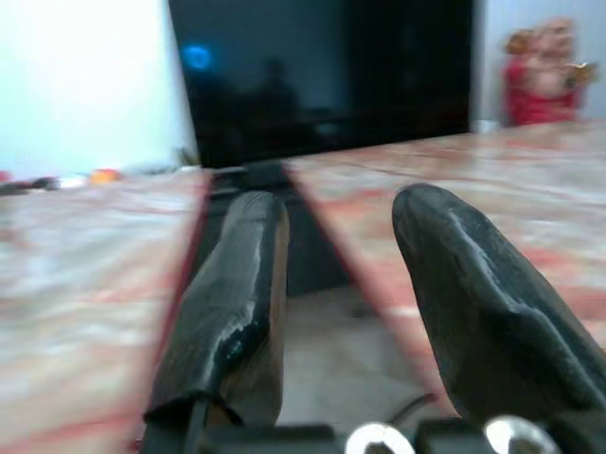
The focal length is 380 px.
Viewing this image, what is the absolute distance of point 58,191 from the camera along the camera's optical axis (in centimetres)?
90.7

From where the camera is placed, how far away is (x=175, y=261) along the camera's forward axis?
1.426 feet

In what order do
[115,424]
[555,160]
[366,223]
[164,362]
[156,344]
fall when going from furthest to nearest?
[555,160] → [366,223] → [156,344] → [115,424] → [164,362]

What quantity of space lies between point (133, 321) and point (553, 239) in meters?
0.412

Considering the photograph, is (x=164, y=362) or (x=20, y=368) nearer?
(x=164, y=362)

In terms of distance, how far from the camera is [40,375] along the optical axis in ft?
0.867

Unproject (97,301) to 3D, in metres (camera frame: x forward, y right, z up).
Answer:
(0.361, -0.195, -0.074)

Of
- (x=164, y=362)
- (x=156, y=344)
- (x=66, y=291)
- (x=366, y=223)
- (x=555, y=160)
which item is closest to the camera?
(x=164, y=362)

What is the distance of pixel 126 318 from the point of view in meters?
0.325

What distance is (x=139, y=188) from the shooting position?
0.843m

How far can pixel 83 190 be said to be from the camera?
2.912 feet

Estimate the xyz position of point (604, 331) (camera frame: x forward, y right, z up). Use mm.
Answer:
(253, 200, -72)

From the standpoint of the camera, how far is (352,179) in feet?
2.456

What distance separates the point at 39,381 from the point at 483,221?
0.301 meters

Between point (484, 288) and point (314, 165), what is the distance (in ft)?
2.709

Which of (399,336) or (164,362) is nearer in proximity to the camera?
(164,362)

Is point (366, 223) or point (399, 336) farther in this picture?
point (366, 223)

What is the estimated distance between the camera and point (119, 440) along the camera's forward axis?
206mm

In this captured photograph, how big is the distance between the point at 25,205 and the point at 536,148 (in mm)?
1108

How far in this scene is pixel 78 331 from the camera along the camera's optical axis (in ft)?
1.029

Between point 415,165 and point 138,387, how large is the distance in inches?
26.88

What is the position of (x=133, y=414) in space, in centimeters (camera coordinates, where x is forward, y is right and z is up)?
(22.3, -9.9, -11.2)

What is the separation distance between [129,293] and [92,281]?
0.215 feet
